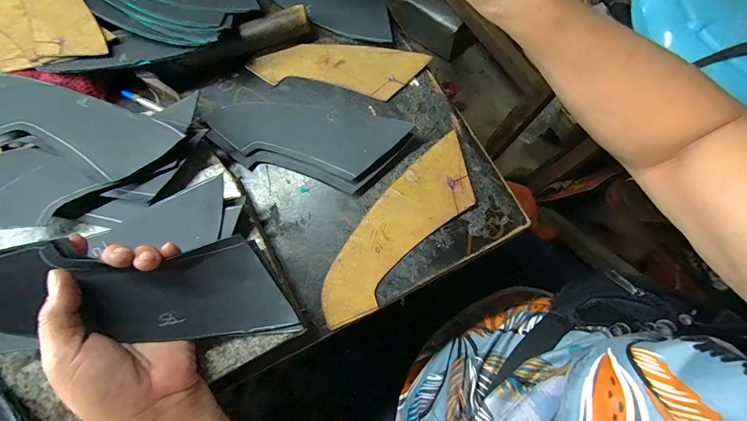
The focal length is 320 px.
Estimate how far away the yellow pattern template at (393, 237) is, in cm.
28.4
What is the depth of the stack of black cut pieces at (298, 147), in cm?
31.3
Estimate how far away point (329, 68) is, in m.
0.331
